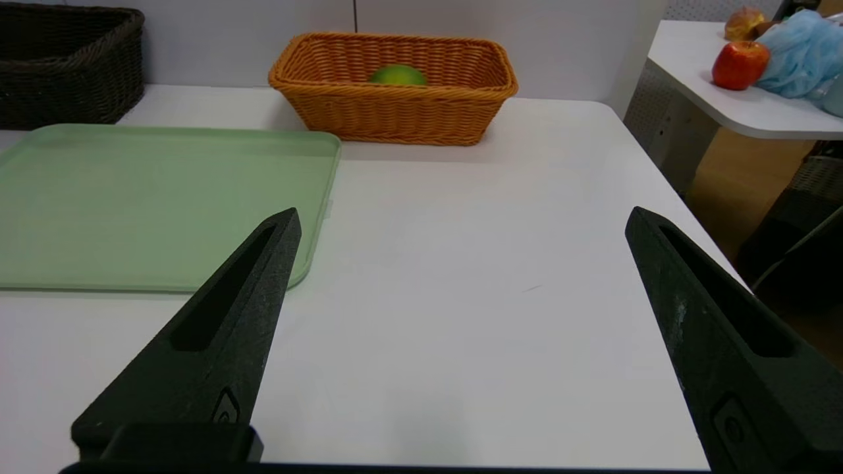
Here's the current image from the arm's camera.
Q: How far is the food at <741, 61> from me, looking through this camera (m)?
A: 0.70 meters.
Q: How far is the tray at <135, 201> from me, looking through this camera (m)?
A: 0.44 meters.
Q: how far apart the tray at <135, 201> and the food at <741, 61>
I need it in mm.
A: 906 millimeters.
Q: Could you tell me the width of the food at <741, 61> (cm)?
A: 7 centimeters.
